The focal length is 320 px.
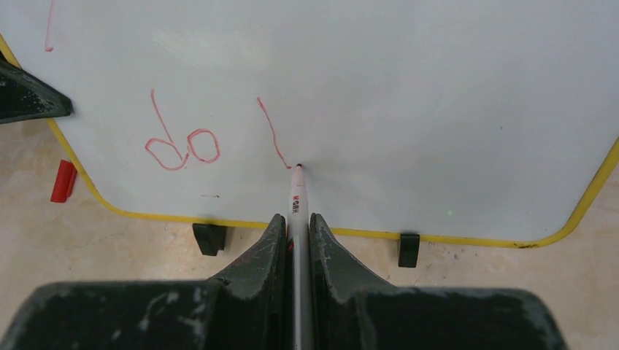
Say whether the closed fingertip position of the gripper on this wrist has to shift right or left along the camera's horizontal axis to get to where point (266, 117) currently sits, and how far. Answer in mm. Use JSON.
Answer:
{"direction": "left", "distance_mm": 22}

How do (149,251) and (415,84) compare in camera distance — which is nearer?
(415,84)

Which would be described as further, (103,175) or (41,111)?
(103,175)

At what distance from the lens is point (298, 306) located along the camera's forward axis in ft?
0.288

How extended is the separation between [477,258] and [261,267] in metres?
0.216

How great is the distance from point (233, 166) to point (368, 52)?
0.382 ft

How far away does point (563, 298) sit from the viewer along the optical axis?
22.7 centimetres

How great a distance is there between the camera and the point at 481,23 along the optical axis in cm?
14.3

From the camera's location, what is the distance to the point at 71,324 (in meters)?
0.030

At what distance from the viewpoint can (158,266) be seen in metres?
0.276

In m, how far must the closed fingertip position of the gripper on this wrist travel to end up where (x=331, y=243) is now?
0.044

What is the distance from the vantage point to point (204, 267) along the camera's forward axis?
270 millimetres

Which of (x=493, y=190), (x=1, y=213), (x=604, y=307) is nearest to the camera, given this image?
(x=493, y=190)

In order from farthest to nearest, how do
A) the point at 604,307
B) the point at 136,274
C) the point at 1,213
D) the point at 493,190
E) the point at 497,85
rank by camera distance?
1. the point at 1,213
2. the point at 136,274
3. the point at 604,307
4. the point at 493,190
5. the point at 497,85

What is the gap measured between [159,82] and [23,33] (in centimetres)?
8.1

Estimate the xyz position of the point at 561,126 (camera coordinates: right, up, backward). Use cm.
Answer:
(13.5, 2.7, -16.7)

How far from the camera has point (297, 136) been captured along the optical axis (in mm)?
197

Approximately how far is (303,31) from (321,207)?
119 millimetres

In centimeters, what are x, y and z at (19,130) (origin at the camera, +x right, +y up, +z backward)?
(-31.4, 5.0, -33.7)

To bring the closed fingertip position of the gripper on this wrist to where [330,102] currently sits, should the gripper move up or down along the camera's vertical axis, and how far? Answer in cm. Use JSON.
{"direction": "up", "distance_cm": 6.3}

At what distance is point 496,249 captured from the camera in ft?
0.794

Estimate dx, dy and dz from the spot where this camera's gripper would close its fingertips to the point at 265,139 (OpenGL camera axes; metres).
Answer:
(-0.024, 0.044, -0.052)

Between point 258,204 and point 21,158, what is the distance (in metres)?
0.282

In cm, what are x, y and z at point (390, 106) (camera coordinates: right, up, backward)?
(4.5, 3.9, -17.5)

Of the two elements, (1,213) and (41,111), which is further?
(1,213)

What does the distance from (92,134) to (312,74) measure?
16.6 cm

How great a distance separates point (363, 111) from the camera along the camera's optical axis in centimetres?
17.9
